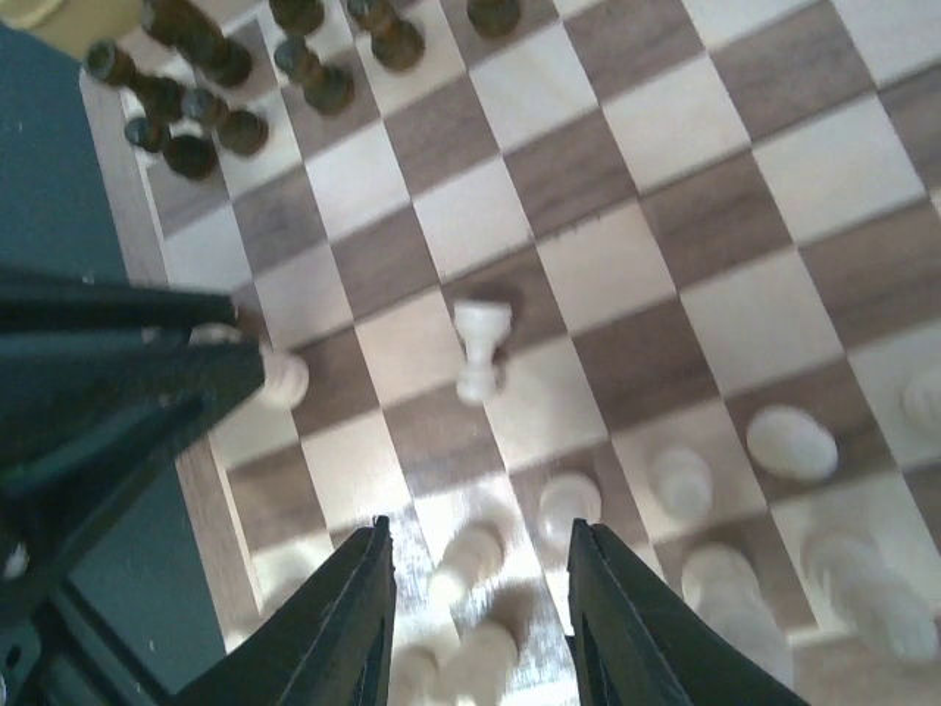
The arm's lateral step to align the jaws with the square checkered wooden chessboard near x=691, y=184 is 56 millimetres right.
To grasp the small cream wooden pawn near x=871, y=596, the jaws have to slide right.
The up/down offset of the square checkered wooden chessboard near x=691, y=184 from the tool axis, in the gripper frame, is 46 millimetres up.
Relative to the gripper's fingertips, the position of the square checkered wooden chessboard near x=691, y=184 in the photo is higher.
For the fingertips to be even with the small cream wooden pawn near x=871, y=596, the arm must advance 7 millimetres.
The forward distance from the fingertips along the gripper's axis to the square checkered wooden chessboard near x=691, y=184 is 87 millimetres.
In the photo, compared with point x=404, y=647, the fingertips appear higher.
